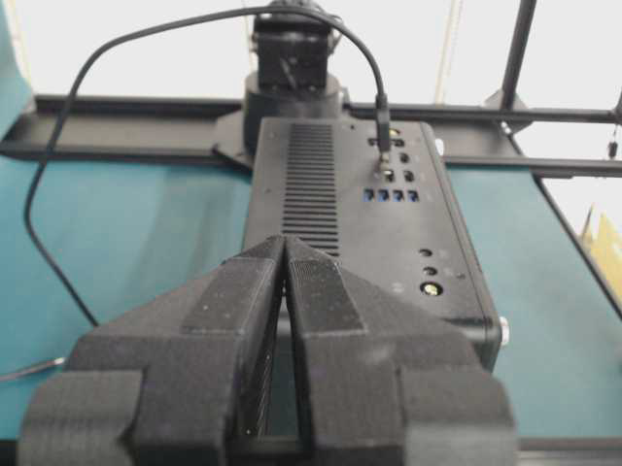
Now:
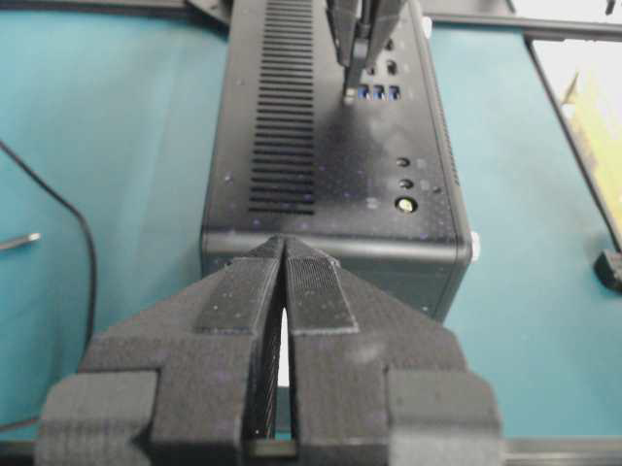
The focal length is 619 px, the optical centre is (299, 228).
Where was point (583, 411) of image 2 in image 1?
out of view
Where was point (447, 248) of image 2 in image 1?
[476, 328]
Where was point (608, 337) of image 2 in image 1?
out of view
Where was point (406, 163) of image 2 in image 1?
[429, 254]
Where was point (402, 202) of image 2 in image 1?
[427, 287]
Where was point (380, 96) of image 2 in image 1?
[399, 199]
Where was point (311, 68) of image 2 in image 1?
[334, 177]
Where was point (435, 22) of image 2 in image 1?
[451, 164]
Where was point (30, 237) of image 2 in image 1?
[55, 361]
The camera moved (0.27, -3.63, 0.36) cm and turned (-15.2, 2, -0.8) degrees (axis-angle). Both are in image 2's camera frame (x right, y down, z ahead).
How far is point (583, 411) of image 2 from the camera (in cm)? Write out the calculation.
Match in image 1: out of view, so can't triangulate
Depth by eye ≈ 43.4 cm
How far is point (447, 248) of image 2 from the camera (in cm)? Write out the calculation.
Match in image 1: (476, 328)
Lens distortion: small
Corrected for the turn = (476, 328) rotated by (15.2, -2, 0.8) degrees = (451, 165)
Parallax in y = 165 - 248 = -83 px
Pixels from centre = 165 - 228 = -63 px
Depth = (focal length · move down - pixels from centre · move ahead) / parallax = (619 · (-3.63) - (-63) · 0.36) / (-83) = (-2246.97 - (-22.68)) / (-83) = -2224.29 / (-83) = 26.8 cm
